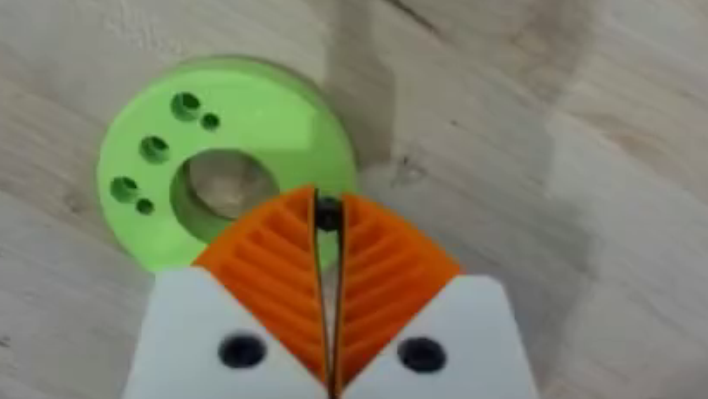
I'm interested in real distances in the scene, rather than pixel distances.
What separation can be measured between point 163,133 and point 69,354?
0.426 feet

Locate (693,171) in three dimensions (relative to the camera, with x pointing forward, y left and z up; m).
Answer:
(0.229, -0.119, 0.010)

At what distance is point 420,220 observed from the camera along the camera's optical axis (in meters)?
0.238

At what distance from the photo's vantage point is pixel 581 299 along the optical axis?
256 millimetres

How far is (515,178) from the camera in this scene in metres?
0.230

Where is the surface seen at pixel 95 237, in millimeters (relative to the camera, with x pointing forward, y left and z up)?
(241, 101, -15)

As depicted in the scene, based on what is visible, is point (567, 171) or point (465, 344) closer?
point (465, 344)

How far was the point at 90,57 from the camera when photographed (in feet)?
0.676

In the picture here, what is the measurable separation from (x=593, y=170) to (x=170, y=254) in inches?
6.04

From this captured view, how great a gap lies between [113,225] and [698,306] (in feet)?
0.741

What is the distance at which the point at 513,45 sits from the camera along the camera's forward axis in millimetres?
206

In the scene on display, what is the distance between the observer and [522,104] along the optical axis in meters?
0.216

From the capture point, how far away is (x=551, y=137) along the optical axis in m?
0.222

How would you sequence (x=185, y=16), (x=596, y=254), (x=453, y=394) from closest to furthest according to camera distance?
1. (x=453, y=394)
2. (x=185, y=16)
3. (x=596, y=254)

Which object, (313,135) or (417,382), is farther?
(313,135)

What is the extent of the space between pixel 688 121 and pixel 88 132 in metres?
0.207

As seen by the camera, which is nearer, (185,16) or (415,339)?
(415,339)

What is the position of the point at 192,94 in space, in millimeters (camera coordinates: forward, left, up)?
(194, 50, 33)

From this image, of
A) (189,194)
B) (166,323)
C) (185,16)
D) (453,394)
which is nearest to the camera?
(453,394)

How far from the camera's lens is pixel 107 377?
0.276 m

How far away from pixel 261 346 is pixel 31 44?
134 mm

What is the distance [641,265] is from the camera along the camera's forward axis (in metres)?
0.248

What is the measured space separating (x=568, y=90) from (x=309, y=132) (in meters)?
0.088
